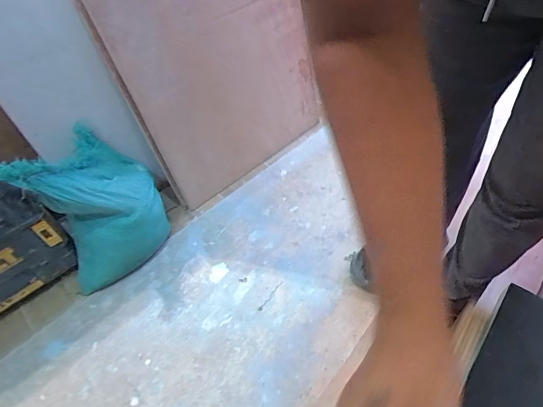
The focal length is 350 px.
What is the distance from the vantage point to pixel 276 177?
3.864 ft

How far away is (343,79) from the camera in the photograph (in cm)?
26.0

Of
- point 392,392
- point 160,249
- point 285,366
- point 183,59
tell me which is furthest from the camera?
point 160,249

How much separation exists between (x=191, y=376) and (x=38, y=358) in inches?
14.62

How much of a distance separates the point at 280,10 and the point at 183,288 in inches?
32.66

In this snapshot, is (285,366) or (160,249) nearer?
(285,366)

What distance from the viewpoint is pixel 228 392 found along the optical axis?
2.520 feet

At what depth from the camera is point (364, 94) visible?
0.855 ft

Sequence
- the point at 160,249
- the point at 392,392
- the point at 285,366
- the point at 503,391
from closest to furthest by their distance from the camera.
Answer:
the point at 392,392, the point at 503,391, the point at 285,366, the point at 160,249

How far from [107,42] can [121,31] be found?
39mm

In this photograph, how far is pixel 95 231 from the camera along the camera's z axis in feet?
2.910

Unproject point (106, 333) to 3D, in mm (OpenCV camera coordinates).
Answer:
(-399, 315, 883)

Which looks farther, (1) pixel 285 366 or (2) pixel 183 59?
(2) pixel 183 59

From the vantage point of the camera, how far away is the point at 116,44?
0.810 meters

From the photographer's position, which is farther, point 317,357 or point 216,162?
point 216,162

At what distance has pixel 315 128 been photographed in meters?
1.273

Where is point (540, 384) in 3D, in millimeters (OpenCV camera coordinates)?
(189, 127, 238)

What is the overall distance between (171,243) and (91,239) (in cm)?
20.6

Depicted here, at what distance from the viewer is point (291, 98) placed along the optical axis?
117.8cm

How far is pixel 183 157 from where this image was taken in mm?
1030

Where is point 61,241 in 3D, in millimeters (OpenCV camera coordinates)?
(-527, 96, 921)

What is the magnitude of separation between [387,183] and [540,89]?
0.335 meters

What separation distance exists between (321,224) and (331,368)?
401 mm
